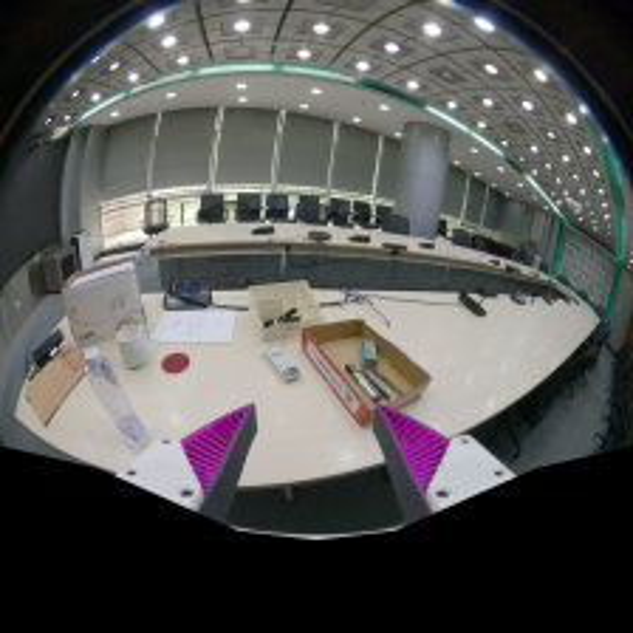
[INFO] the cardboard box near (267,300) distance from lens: 0.827 m
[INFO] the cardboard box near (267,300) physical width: 0.219 m
